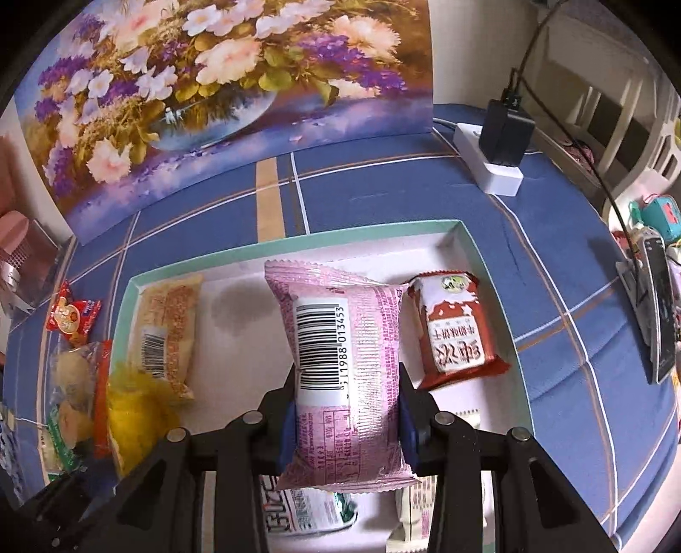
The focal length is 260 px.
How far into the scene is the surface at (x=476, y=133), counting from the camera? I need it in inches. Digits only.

9.6

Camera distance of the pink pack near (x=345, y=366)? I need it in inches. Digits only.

3.5

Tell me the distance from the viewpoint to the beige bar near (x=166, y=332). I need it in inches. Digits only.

5.8

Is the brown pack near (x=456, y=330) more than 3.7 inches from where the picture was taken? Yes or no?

yes

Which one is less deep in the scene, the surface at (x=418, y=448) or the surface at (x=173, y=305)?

surface at (x=418, y=448)

